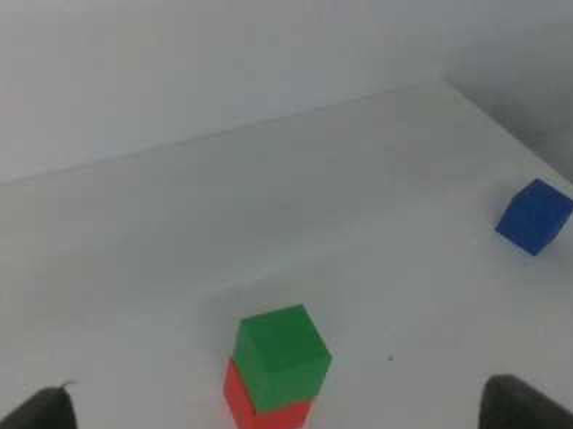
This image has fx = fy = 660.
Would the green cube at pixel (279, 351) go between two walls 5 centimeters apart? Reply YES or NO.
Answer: NO.
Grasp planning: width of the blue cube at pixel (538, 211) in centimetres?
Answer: Somewhere near 5.2 centimeters.
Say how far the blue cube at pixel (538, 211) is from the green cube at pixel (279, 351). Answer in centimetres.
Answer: ~35.8 centimeters
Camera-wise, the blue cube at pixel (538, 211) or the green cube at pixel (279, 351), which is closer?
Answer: The green cube is nearer.
